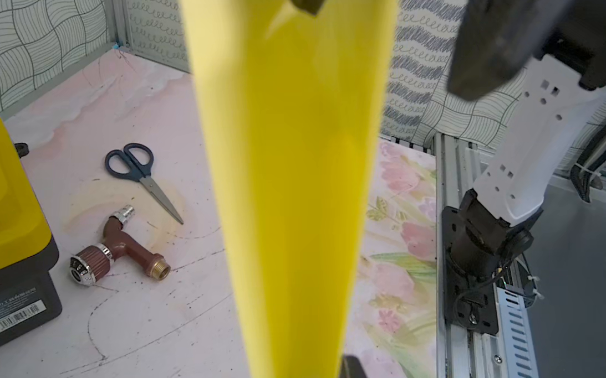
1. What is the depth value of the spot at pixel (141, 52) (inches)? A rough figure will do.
35 inches.
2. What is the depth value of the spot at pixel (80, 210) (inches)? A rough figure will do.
20 inches.
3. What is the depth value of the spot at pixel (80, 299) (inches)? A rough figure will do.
18 inches.
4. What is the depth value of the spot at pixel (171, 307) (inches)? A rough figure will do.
18 inches.
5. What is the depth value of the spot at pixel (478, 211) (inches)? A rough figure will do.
18 inches.
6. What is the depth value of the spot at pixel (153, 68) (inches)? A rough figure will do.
30 inches.
